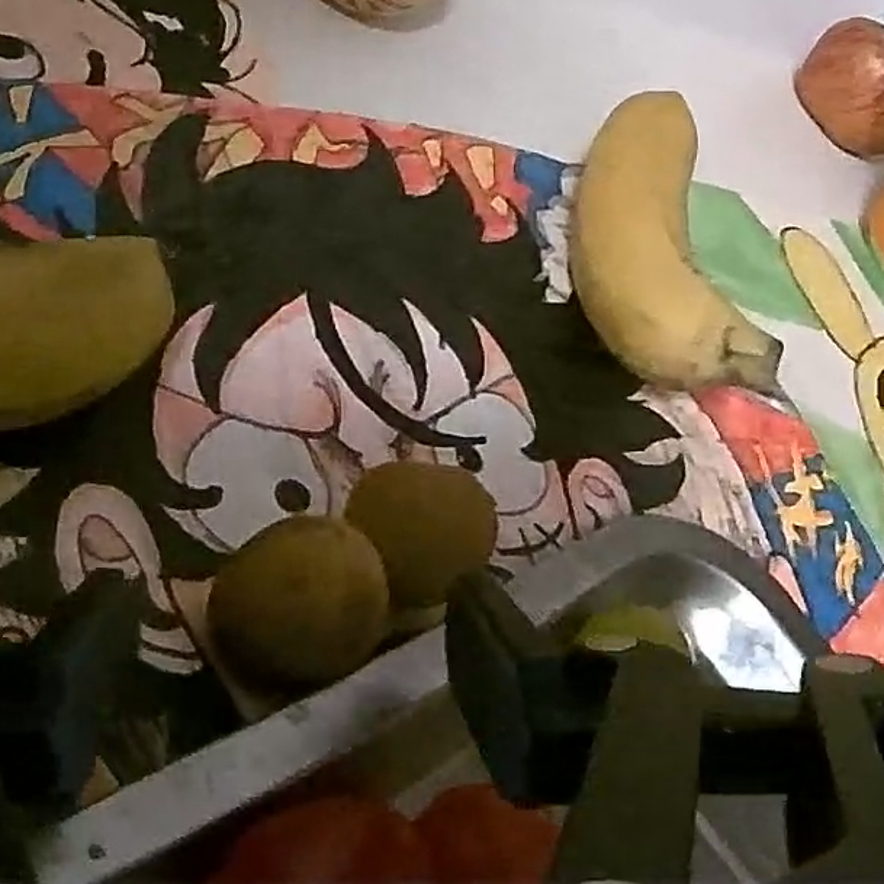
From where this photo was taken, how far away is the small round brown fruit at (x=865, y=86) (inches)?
Close to 17.0 inches.
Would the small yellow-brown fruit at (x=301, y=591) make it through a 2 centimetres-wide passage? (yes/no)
No.
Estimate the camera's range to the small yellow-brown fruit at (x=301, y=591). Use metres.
Around 0.165 metres.
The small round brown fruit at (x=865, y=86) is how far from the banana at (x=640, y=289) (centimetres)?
Straight line: 27.1 centimetres.
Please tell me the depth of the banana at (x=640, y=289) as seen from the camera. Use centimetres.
Maybe 25.1 centimetres.
